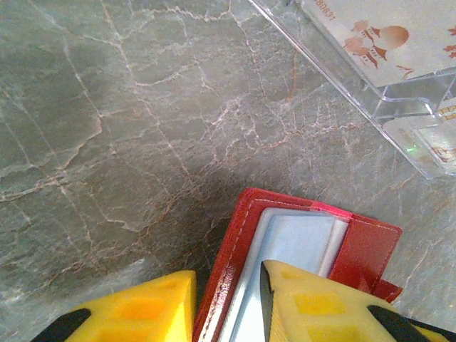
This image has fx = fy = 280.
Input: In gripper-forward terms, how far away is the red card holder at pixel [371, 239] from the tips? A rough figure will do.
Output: Still 6 centimeters.
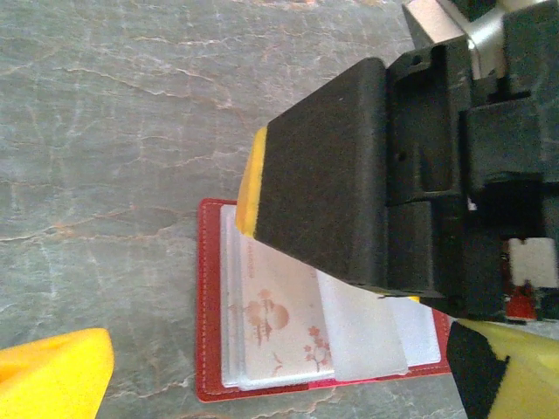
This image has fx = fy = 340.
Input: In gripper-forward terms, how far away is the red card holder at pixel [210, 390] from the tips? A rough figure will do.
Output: Still 4 centimeters.
